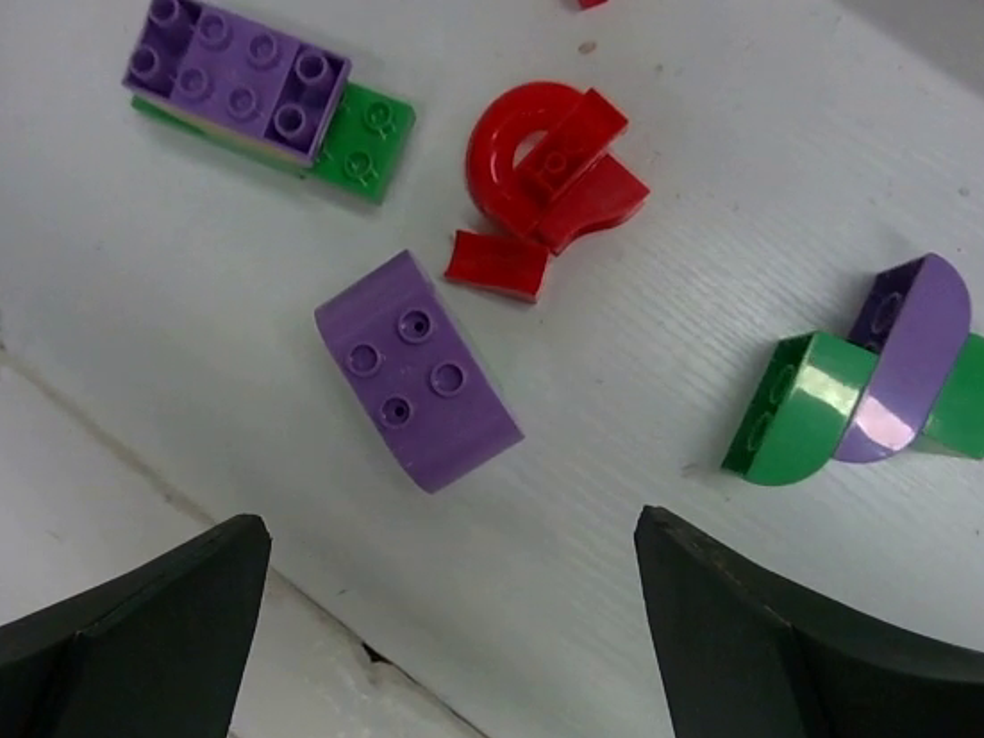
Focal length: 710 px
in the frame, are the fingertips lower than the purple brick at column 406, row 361 yes
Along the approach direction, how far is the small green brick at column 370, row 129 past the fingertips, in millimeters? 131mm
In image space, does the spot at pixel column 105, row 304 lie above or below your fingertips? above
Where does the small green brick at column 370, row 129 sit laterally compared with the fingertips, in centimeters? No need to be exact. left 3cm
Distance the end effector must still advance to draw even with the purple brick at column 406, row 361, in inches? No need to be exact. 2in
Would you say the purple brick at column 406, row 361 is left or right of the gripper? left
